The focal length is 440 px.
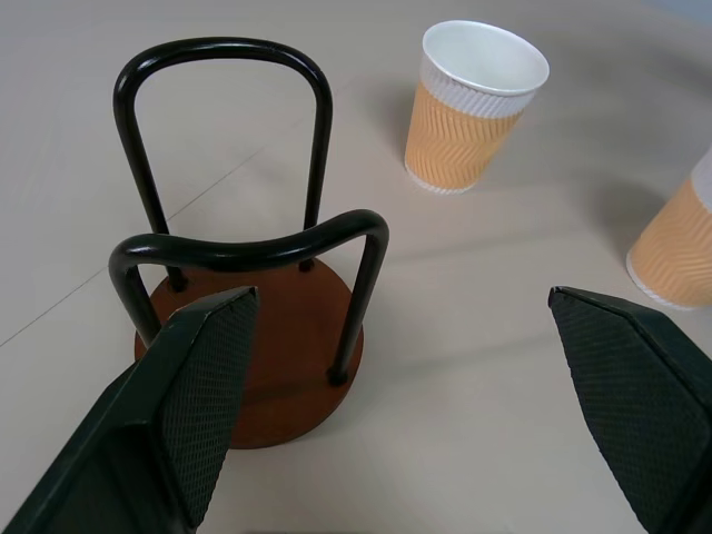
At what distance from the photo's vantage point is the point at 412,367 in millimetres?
225

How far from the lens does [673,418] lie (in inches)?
2.52

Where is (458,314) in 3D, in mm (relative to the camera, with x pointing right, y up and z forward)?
(57, -26, 248)

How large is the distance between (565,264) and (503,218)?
50 millimetres

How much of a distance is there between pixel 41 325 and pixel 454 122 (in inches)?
9.83

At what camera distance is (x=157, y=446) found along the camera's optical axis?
5.9cm

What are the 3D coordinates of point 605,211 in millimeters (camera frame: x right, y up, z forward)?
(182, 41, 319)

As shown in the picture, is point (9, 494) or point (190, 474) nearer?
point (190, 474)

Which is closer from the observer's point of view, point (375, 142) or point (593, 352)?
point (593, 352)

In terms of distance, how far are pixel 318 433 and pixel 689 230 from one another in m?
0.23

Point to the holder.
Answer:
(250,366)

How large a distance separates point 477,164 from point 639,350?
0.23 metres

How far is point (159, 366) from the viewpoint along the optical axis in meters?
0.07

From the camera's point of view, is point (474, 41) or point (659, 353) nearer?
point (659, 353)

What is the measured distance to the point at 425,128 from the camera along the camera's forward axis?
10.89 inches

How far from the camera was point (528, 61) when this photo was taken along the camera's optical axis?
27.3cm

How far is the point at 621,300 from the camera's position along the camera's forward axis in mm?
86

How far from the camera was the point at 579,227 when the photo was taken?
1.005 ft
